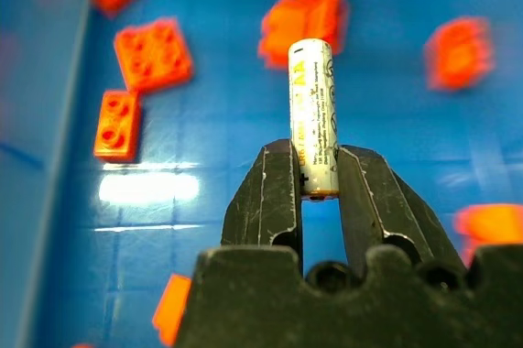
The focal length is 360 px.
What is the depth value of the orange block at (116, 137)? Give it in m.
The camera is 0.155 m from the orange block at (116, 137).
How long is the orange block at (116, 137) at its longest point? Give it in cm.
Estimated 3.3 cm.
